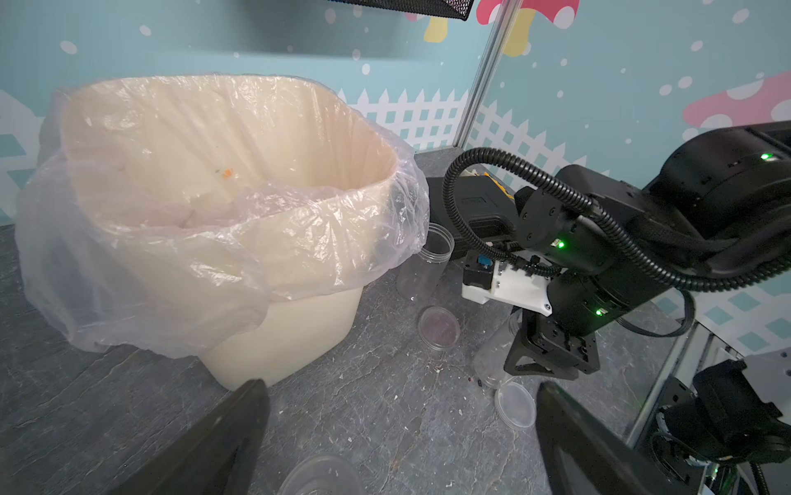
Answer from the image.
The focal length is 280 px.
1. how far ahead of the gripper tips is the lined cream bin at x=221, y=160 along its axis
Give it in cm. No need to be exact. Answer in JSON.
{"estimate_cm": 25}
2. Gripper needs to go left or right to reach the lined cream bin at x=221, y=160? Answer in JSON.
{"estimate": "left"}
